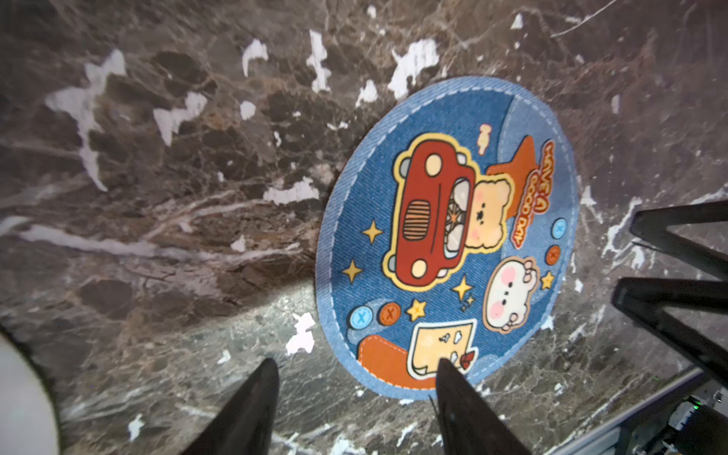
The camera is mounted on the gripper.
- What's the lateral misalignment of the blue-rimmed coaster located at <446, 239> relative to the jaws? No need to be exact. Don't use digits.
- Five centimetres to the right.
- In the direction the gripper is pointing, how far off is the blue-rimmed coaster located at <446, 239>? No need to be exact. Don't use digits.
- Six centimetres.
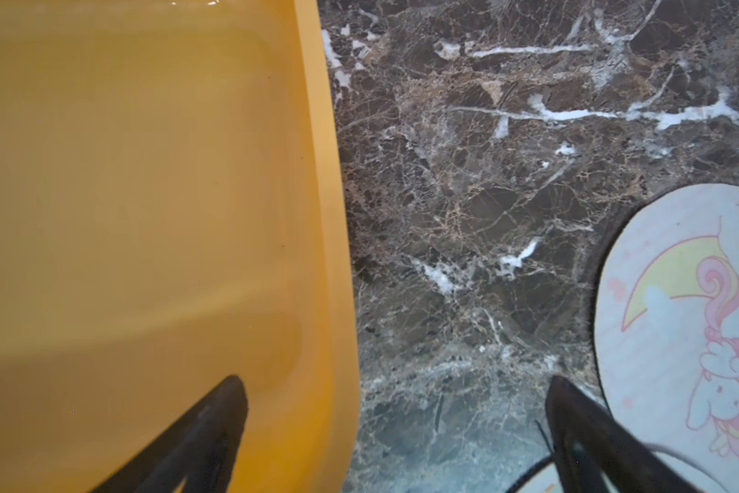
- What's the lateral misalignment of the moon-print coaster located at <721, 319> relative to the jaws? No need to be exact. Don't use digits.
- Nineteen centimetres to the right.
- In the direction the gripper is pointing, how far off is the moon-print coaster located at <721, 319>? No need to be exact. Don't use digits.
- Eight centimetres.
